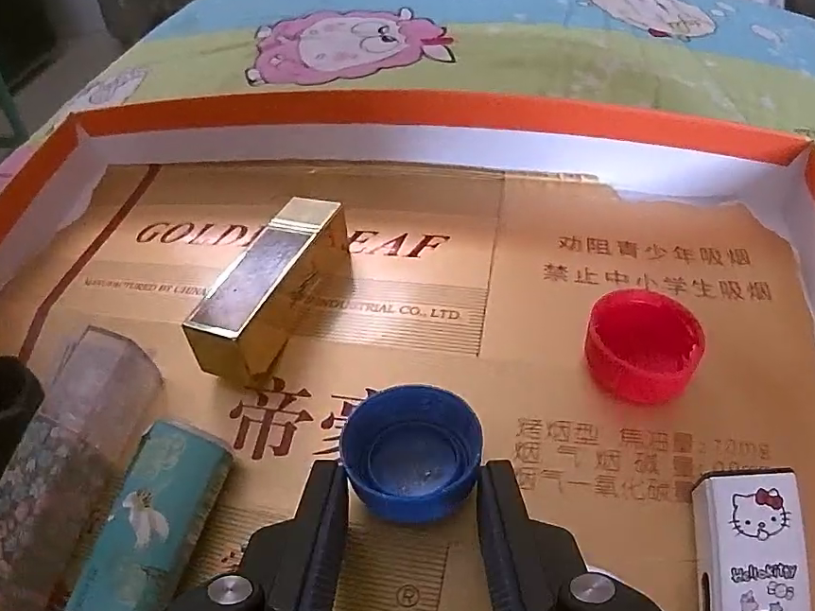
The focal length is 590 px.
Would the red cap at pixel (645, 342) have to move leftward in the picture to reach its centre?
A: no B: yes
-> B
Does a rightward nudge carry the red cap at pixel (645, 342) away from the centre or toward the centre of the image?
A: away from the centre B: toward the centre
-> A
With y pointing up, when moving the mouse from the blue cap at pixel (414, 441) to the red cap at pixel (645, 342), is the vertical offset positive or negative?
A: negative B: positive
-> B
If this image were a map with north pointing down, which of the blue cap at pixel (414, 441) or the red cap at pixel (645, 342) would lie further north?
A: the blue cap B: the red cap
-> A
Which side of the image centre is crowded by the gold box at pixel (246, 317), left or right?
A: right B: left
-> B
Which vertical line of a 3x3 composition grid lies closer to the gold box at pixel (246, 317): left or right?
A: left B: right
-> A
